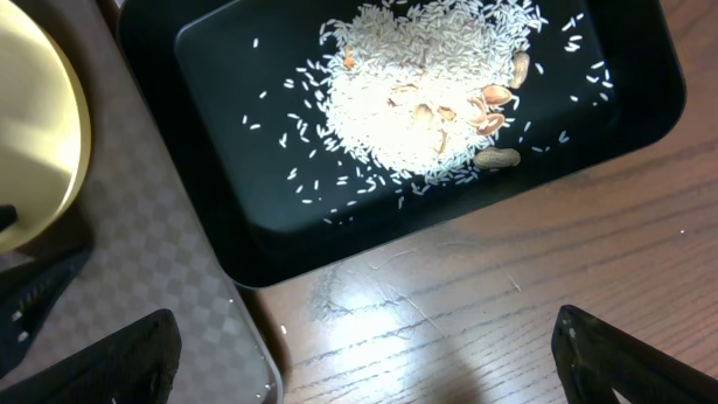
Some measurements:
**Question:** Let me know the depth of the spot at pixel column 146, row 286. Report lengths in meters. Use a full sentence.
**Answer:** The distance from the camera to the spot at pixel column 146, row 286 is 0.284 m.

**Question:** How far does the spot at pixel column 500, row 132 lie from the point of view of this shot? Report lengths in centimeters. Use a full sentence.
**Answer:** Seen from the camera, the spot at pixel column 500, row 132 lies at a depth of 24.0 cm.

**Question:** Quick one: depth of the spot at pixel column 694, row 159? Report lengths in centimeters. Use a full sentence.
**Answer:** The camera sees the spot at pixel column 694, row 159 at a depth of 23.7 cm.

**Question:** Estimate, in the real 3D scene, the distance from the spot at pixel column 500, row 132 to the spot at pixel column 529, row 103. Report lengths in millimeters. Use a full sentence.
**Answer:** The distance from the spot at pixel column 500, row 132 to the spot at pixel column 529, row 103 is 25 mm.

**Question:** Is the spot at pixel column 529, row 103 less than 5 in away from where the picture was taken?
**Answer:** no

